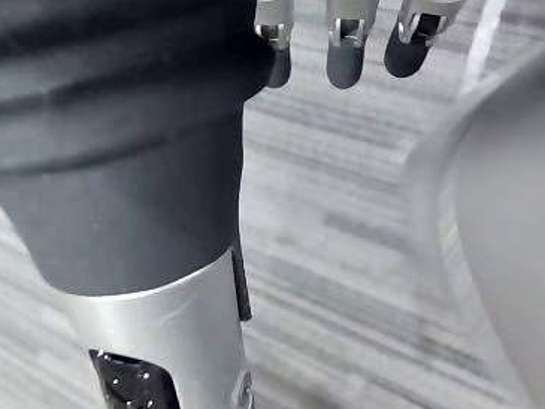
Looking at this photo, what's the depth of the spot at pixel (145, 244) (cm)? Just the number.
5.6
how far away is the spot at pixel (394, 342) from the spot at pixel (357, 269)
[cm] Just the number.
11.5
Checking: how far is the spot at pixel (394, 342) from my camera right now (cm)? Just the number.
65.6
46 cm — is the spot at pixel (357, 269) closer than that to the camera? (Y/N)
N
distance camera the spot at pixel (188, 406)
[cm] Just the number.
6.3
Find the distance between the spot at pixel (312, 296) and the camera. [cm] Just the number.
69.9
